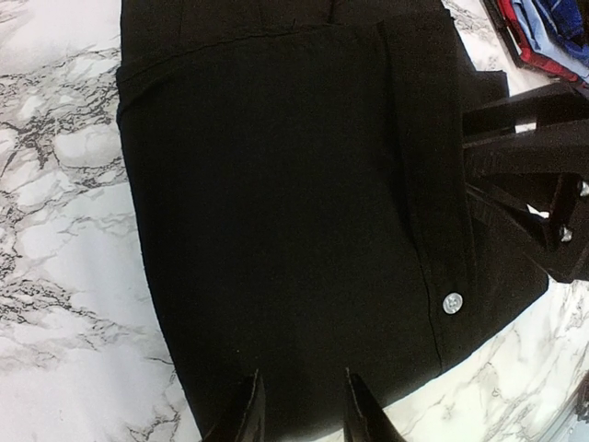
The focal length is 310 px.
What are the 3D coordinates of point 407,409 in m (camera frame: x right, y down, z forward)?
(0.070, 0.120, 0.172)

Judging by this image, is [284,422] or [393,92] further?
[393,92]

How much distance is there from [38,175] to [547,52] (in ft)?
1.426

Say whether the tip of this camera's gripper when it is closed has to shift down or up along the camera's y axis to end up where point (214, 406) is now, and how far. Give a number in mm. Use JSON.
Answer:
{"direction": "down", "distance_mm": 26}

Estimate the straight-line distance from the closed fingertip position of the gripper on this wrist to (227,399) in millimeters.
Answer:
47

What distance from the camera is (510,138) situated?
9.6 centimetres

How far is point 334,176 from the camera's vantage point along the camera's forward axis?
0.458 feet

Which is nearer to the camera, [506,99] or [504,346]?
[506,99]

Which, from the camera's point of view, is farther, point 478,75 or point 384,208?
point 478,75

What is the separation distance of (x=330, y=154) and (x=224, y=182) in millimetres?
50

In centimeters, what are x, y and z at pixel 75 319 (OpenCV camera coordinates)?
(-10.9, 4.5, 11.8)

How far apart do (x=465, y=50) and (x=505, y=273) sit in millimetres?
187

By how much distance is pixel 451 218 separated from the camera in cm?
14.1

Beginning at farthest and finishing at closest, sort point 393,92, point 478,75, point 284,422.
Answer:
point 478,75 → point 393,92 → point 284,422

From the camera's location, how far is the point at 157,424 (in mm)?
125

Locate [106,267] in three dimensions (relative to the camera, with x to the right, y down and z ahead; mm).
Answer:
(-92, 19, 126)

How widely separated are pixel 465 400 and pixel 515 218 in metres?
0.161

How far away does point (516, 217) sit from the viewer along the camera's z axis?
0.370 feet

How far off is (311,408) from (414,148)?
135 mm

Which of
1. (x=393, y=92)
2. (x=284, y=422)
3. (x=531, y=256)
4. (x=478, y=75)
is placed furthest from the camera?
(x=478, y=75)

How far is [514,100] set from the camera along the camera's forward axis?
112mm

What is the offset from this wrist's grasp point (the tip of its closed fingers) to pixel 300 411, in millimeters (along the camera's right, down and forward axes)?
(-1, 33, 36)

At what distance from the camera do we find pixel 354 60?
5.79 inches

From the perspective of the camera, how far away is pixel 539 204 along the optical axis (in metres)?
0.126

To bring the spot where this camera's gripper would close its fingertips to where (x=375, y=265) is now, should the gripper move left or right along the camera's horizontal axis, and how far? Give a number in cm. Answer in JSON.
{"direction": "right", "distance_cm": 3.4}

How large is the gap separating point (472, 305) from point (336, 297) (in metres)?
0.082

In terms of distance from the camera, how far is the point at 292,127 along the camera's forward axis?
13.5 cm
